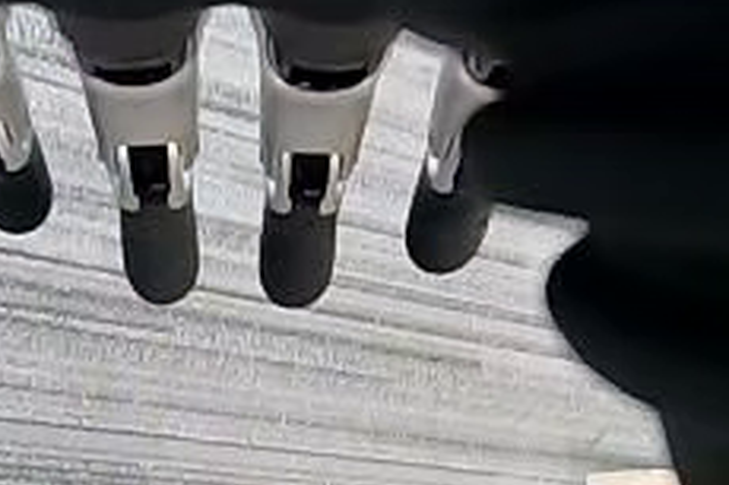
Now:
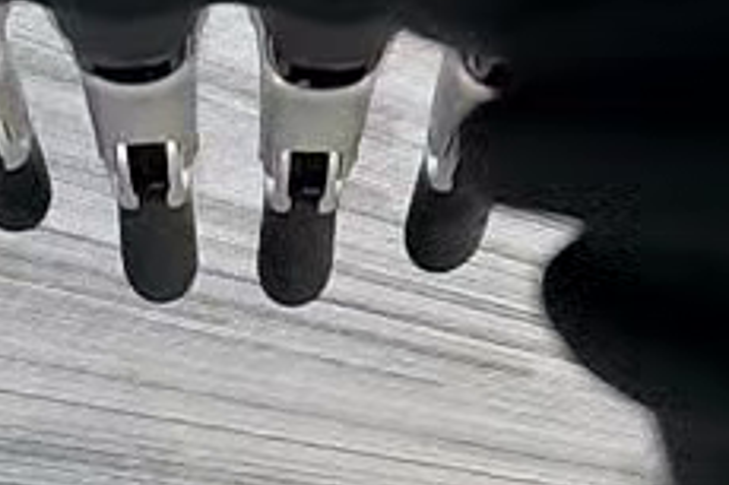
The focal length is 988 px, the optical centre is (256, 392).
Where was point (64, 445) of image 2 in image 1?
[7, 464]
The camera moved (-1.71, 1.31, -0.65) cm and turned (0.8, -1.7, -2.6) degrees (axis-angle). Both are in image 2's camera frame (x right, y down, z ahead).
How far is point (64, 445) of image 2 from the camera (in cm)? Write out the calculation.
In image 1: (7, 464)
Lens distortion: small
With the camera's turn undone = (7, 464) rotated by (-0.8, 1.7, 2.6) degrees = (34, 467)
Disparity in x = 34 − 64 = -30 px
Pixels from centre = 34 − 256 = -222 px
Depth = (focal length × move right − pixels from centre × move ahead) ÷ disparity = (988 × (-1.71) − (-222) × (-0.65)) ÷ (-30) = (-1689.48 − 144.3) ÷ (-30) = -1833.78 ÷ (-30) = 61.1 cm
